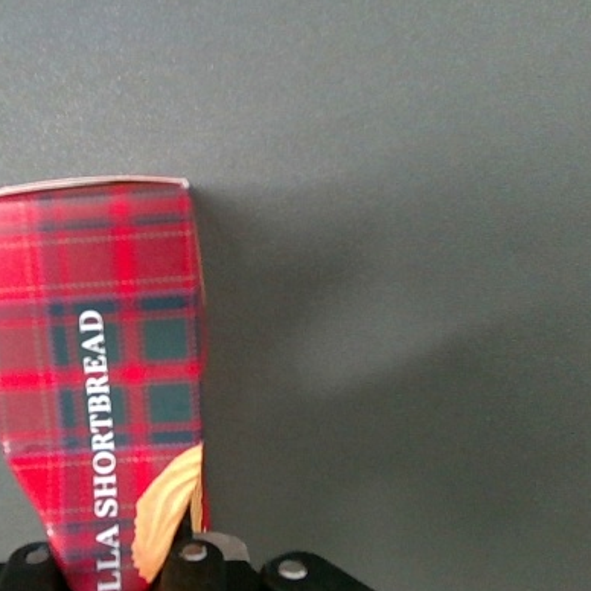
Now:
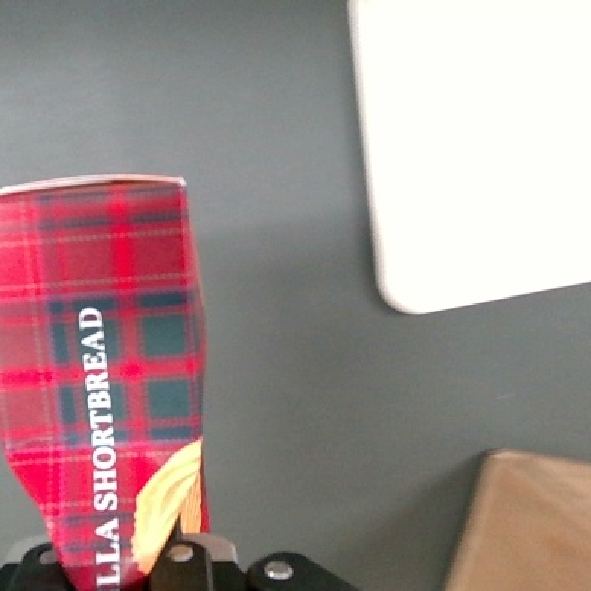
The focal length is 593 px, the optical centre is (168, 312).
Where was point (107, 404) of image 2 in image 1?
moved
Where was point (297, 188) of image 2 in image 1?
out of view
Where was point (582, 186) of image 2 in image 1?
out of view
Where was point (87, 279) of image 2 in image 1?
moved
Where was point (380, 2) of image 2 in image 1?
out of view
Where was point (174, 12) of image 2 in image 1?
out of view
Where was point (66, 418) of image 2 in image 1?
moved
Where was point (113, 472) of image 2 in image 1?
moved
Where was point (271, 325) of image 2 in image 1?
out of view
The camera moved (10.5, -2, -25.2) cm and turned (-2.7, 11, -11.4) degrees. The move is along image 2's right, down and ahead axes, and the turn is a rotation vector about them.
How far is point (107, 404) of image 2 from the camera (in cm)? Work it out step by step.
In image 1: it moved, so can't triangulate
Depth by eye ≈ 10.7 cm
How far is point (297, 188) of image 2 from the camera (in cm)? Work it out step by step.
In image 1: out of view, so can't triangulate
Depth by eye ≈ 44.8 cm
